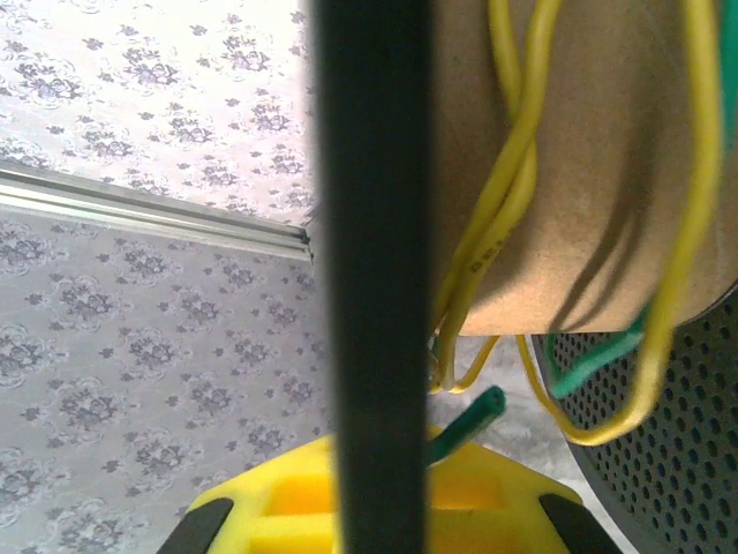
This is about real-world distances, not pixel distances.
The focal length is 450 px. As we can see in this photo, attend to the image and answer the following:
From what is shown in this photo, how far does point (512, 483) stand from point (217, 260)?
24.55 inches

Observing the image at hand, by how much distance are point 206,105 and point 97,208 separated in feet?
0.616

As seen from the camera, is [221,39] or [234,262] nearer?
[221,39]

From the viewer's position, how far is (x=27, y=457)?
39.9cm

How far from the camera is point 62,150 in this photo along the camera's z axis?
1.550 ft

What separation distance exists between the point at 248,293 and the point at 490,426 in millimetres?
377

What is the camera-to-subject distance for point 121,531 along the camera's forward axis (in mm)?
422

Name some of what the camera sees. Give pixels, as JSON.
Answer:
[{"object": "yellow cable", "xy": [507, 196]}, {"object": "green cable", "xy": [475, 419]}, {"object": "spool", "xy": [588, 173]}]

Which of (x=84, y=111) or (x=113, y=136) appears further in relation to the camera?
(x=113, y=136)

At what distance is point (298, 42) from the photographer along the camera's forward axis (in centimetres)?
42.8

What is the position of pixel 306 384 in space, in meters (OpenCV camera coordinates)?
(-0.098, 0.154, 0.650)

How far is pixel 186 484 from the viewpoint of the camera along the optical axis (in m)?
0.480

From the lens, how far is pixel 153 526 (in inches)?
17.38

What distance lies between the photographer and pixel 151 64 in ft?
1.344

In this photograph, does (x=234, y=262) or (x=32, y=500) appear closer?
(x=32, y=500)

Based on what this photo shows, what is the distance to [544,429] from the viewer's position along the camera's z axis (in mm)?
424

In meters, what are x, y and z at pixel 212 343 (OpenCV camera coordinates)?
(-0.207, 0.084, 0.577)

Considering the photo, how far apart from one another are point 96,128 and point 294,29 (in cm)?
22.8
